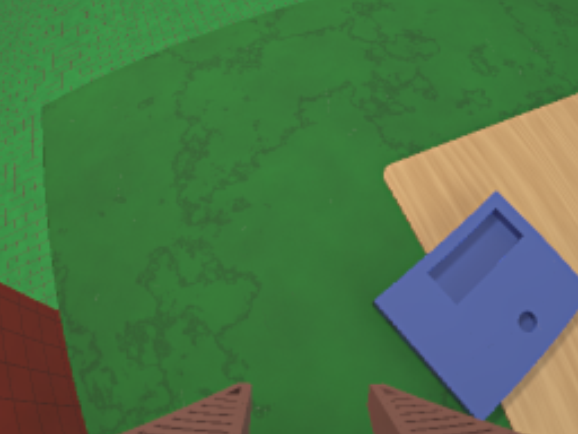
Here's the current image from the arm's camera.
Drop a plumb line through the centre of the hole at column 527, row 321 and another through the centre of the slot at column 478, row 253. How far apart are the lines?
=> 4.8 centimetres
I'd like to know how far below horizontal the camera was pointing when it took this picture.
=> 64 deg
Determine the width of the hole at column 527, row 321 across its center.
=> 1.2 centimetres
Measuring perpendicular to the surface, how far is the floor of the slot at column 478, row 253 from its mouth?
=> 0.7 centimetres
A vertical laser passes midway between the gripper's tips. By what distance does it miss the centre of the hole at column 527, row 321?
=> 12.2 centimetres
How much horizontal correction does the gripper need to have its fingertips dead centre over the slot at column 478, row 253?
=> 11.9 centimetres
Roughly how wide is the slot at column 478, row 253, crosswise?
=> 2.4 centimetres
